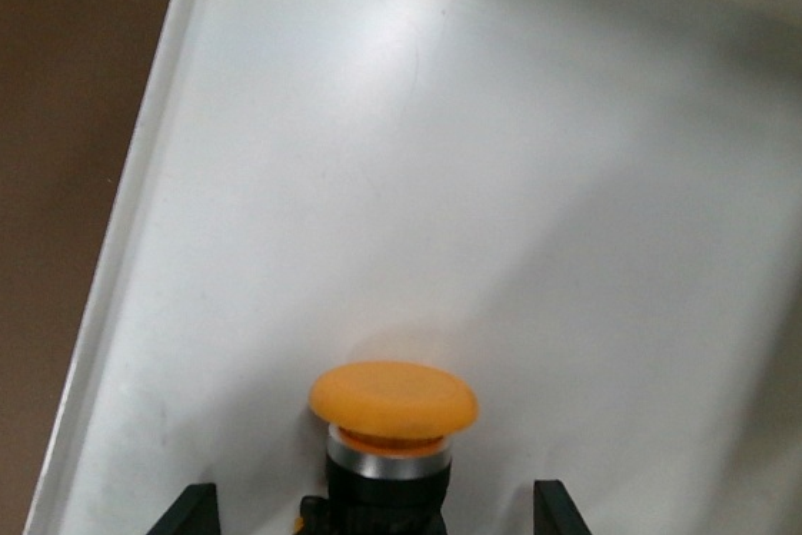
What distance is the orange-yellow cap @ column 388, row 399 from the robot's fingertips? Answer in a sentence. Right now, the orange-yellow cap @ column 388, row 399 is 5.8 centimeters from the gripper tips.
